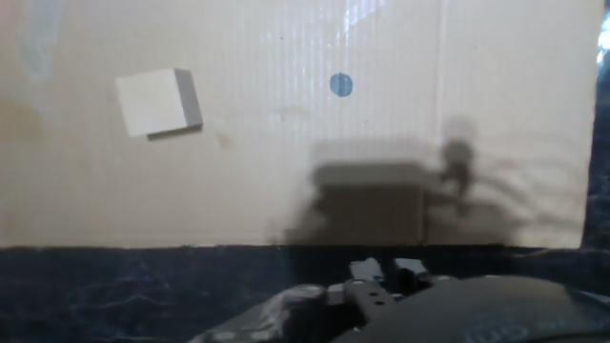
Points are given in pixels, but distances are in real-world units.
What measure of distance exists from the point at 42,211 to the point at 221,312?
20.4 cm

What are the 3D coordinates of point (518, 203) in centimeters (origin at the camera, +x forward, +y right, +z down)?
(41.4, 19.7, 2.8)

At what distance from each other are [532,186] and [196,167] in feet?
1.050

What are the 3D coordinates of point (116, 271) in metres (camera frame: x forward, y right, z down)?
(0.440, -0.198, 0.098)

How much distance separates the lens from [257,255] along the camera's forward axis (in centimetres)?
43.2

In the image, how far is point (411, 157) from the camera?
40.9cm

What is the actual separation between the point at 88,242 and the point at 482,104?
0.406 metres

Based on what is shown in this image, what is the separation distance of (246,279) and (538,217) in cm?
29.1

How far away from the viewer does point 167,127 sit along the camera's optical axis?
1.175ft

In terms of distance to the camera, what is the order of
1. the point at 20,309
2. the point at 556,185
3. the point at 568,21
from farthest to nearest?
the point at 20,309 > the point at 556,185 > the point at 568,21

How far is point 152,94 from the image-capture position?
1.159 ft

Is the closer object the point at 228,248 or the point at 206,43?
the point at 206,43

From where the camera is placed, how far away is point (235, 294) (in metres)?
0.440

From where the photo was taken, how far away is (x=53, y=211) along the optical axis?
1.408 ft

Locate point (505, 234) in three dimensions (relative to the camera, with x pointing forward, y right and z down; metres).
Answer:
(0.420, 0.188, 0.059)

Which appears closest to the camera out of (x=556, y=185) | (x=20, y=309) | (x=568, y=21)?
(x=568, y=21)

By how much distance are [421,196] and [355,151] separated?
0.078 metres

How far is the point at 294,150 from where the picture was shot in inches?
16.16

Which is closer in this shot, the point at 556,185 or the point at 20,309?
the point at 556,185

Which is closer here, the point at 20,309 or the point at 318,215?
the point at 318,215

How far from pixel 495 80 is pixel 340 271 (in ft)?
0.759

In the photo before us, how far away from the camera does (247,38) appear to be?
1.288ft

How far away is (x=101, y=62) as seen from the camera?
0.398 metres
